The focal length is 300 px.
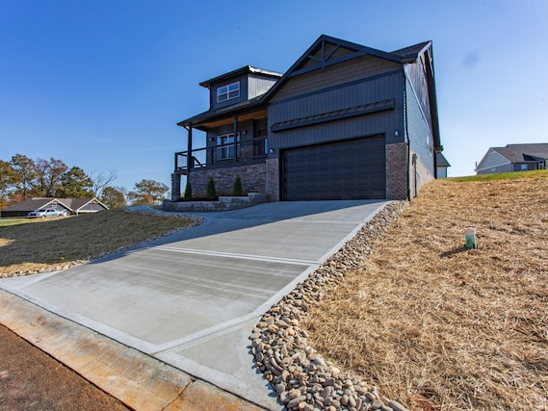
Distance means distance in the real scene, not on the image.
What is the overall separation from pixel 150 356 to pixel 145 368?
0.16 meters

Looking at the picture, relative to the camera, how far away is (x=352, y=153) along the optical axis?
11.7 m

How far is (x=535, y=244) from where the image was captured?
486 cm

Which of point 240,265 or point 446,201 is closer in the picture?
point 240,265

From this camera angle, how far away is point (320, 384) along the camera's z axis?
2204 mm

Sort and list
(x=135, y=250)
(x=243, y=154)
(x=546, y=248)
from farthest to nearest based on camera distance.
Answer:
(x=243, y=154) → (x=135, y=250) → (x=546, y=248)

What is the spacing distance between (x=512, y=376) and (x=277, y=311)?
2.09 meters

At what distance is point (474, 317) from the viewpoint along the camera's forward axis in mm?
3012

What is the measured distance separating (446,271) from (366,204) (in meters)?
5.58

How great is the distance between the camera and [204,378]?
2.41 meters

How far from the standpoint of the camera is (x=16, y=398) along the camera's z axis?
2.31 metres

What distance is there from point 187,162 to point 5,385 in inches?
624

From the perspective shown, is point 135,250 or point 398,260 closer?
point 398,260

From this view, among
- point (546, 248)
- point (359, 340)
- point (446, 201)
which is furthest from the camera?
point (446, 201)

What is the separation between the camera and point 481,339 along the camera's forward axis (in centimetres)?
265

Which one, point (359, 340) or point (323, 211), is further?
point (323, 211)

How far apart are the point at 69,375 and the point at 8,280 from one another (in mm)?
4684

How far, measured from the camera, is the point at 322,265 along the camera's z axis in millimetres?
4685

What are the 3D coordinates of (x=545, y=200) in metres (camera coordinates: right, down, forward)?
(6.72, -0.12, 7.38)

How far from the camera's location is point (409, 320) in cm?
304

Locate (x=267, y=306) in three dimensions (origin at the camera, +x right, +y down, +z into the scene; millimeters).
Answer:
(-82, 1218, 3558)

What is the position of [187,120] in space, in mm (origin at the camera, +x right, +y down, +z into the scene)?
(-5134, -5024, 17409)

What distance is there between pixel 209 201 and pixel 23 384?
11113 mm
